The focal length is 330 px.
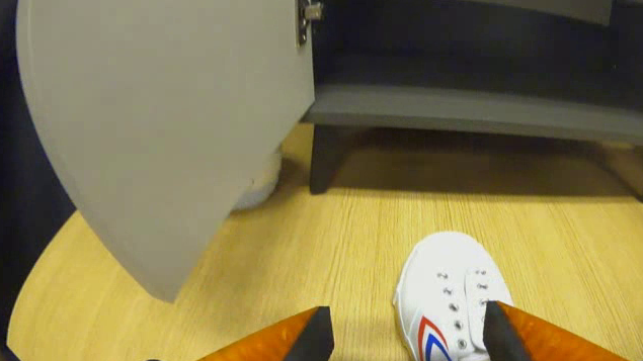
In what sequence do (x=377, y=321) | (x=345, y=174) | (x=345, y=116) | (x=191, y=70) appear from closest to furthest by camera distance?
(x=191, y=70)
(x=377, y=321)
(x=345, y=116)
(x=345, y=174)

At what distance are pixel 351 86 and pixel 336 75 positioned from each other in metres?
0.054

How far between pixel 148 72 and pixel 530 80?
512mm

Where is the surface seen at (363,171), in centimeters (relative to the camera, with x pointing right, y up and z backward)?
(6.3, 1.6, -49.3)

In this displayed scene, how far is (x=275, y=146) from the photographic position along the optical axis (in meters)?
0.290

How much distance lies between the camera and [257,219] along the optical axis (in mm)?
422

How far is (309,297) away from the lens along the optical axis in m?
0.309

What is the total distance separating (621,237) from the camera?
28.7cm

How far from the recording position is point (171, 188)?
0.165 metres

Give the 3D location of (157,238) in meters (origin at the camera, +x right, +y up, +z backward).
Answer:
(-0.089, -0.034, -0.154)

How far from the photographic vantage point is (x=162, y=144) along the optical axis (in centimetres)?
15.3

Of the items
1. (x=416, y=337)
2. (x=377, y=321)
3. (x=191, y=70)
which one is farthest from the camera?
(x=377, y=321)

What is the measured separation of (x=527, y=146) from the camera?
1.677ft

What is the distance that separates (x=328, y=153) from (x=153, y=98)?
30.3 centimetres

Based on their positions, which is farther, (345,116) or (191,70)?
(345,116)

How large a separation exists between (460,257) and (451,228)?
0.320 feet

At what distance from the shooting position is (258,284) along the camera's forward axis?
32.8cm

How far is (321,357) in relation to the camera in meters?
0.135

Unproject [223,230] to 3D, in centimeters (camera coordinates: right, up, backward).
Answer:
(-13.2, -7.3, -41.0)

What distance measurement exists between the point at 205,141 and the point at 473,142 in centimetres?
49.3

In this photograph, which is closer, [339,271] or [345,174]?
[339,271]

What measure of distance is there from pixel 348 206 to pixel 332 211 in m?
0.024

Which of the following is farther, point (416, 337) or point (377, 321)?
point (377, 321)
